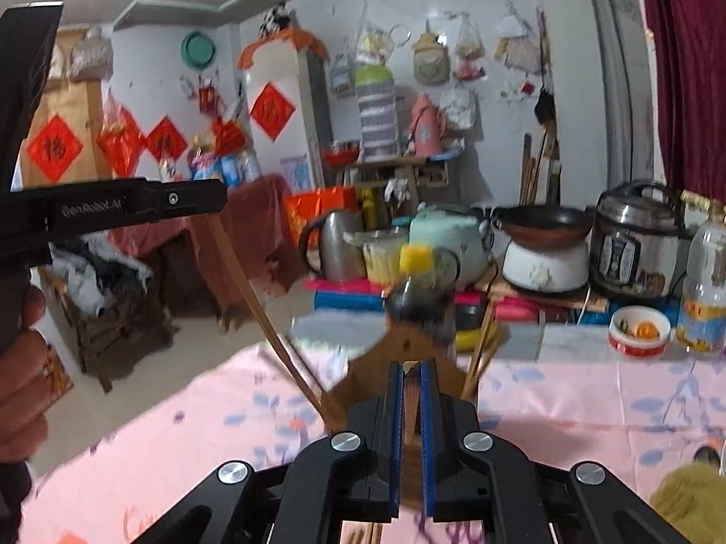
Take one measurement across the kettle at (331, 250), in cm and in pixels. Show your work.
True span ≈ 21.9 cm
Edge pixels: (330, 211), (333, 282)
Span in the image = √((333 - 330)² + (282 - 211)²) = 71 px
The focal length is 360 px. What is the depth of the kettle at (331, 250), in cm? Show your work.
Depth = focal length × true span / span in the image = 360 × 21.9 / 71 = 111.0 cm
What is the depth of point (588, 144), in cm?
184.9
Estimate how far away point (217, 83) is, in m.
2.428
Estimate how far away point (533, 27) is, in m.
1.757
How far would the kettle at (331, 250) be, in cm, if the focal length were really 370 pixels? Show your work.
Depth = focal length × true span / span in the image = 370 × 21.9 / 71 = 114.1 cm
